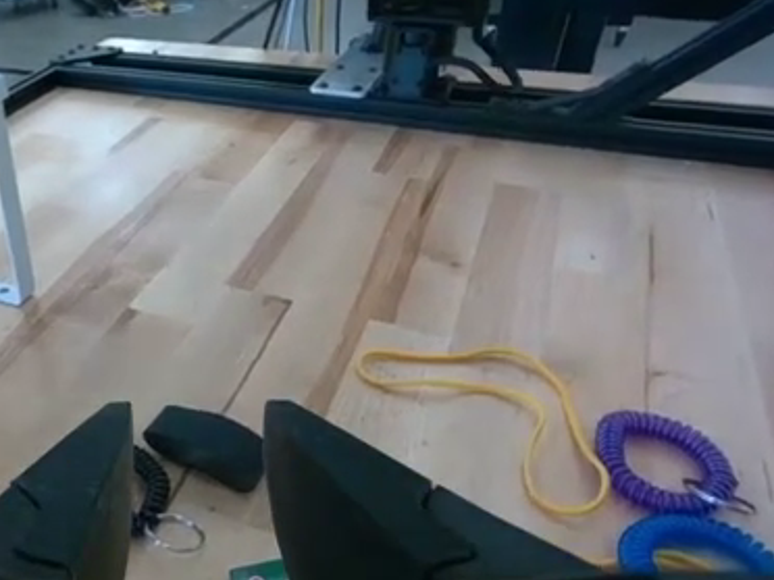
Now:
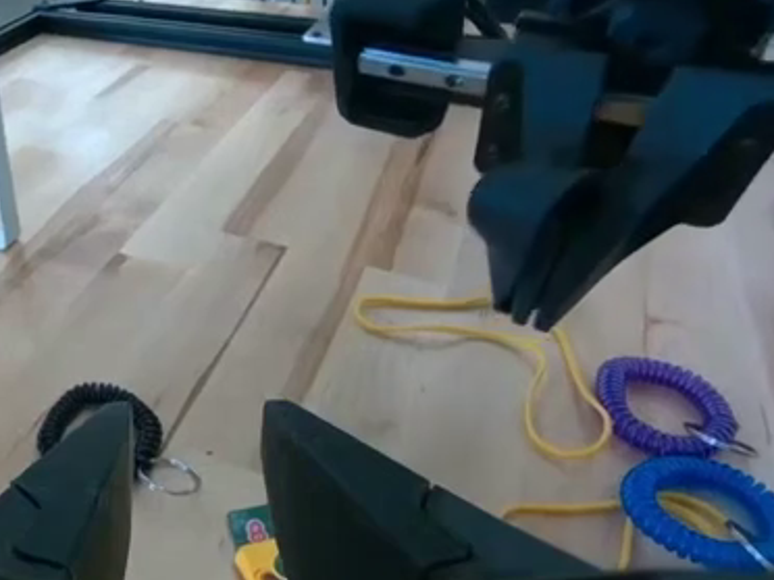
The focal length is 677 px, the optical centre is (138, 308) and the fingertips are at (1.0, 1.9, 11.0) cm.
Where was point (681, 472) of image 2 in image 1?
[678, 531]
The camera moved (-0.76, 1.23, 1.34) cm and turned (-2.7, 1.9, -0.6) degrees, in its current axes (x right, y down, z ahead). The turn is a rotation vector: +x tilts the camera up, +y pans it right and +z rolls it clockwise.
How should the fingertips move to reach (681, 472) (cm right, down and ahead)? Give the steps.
Same point in image 1: (678, 531)
Lens distortion: small
Without the rotation = (678, 531) rotated by (2.7, -1.9, 0.6) degrees = (633, 496)
Shift in x = 633 - 681 = -48 px
Pixels from centre = 633 - 138 = 495 px
Depth = (focal length · move right - pixels from centre · move ahead) / shift = (677 · (-0.76) - 495 · 1.34) / (-48) = (-514.52 - 663.3) / (-48) = -1177.82 / (-48) = 24.5 cm
Right of the camera ≈ 19.9 cm
Down from the camera ≈ 6.1 cm
From the fingertips = (right, down, depth) - fingertips = (19.9, 6.1, 24.5) - (1.0, 1.9, 11.0) = (18.9, 4.2, 13.5) cm
Would the fingertips close on that exact spot? no
